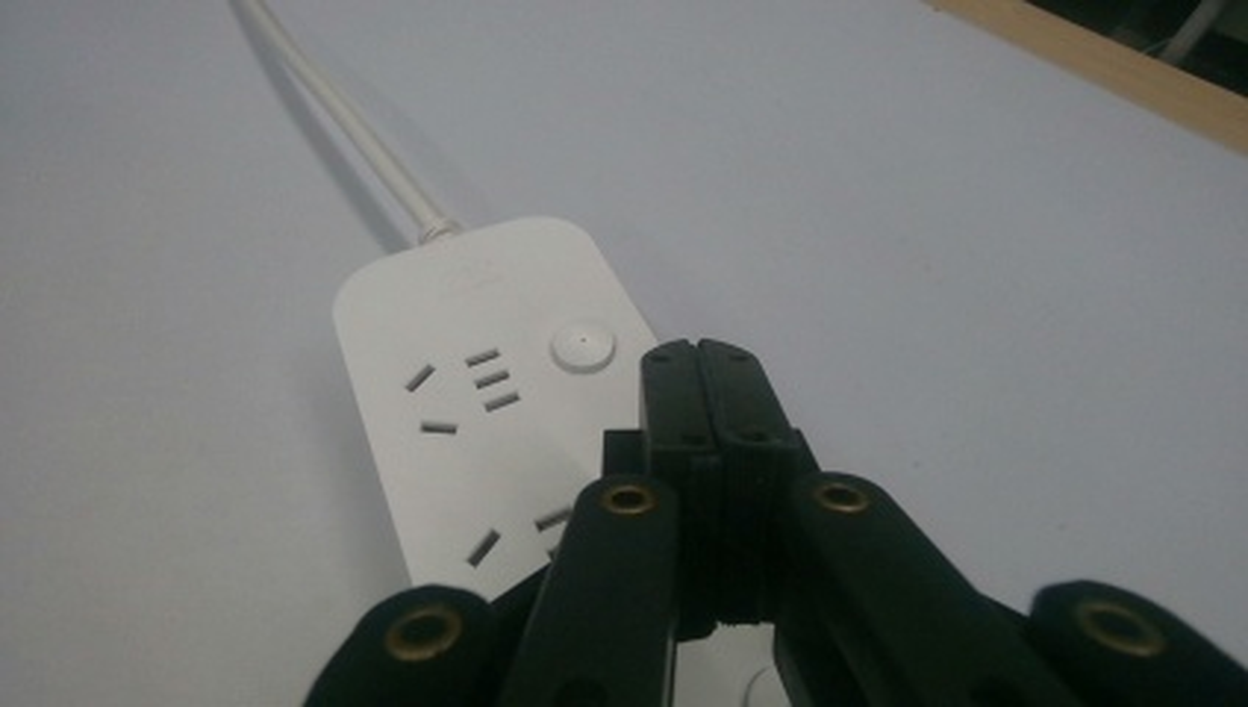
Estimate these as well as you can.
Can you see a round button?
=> Yep.
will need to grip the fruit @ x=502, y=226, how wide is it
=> Not visible.
